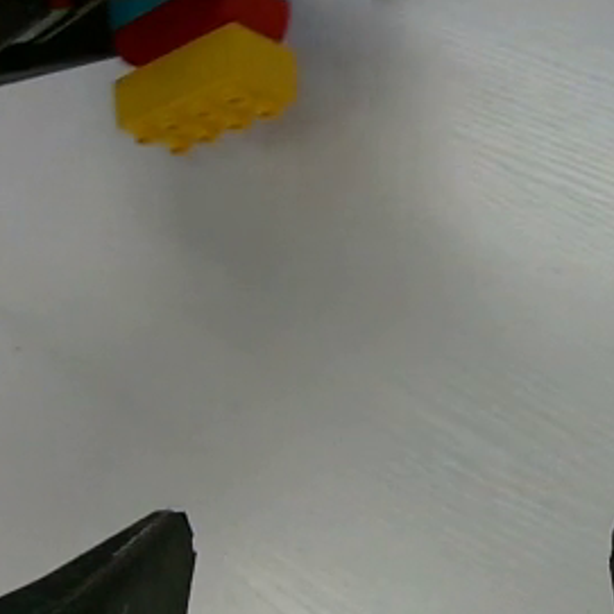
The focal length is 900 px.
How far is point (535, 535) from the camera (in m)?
0.32
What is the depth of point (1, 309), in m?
0.42
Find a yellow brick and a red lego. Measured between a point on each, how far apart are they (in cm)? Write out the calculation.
Yellow brick: pixel (232, 80), depth ≈ 29.6 cm
Red lego: pixel (175, 23), depth ≈ 30.9 cm
Difference in the image plane ≈ 3.3 cm
Depth difference = 30.9 - 29.6 = 1.3 cm
Straight-line distance = sqrt(difference in the image plane^2 + depth difference^2) = sqrt(3.3^2 + 1.3^2) = 3.5 cm
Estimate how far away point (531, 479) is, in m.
0.32
